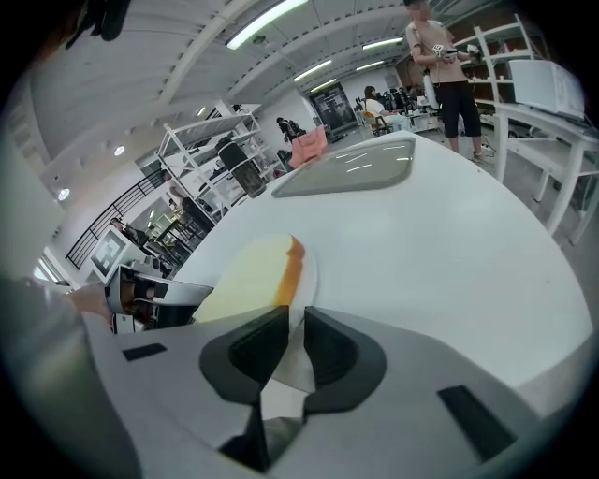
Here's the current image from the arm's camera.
Operator: what depth is the bread at (248, 277) at
Measure in inches.
Robot: 5.2
Operator: what depth is point (259, 270) at
Measure in inches.
Robot: 5.2
Operator: what depth is point (399, 190) at
Measure in inches.
Robot: 6.5
Operator: what depth is point (318, 297) at
Measure in inches.
Robot: 4.7
Operator: what depth is point (187, 142) at
Measure in inches.
Robot: 68.1
Operator: what depth is point (322, 225) at
Measure in inches.
Robot: 7.7
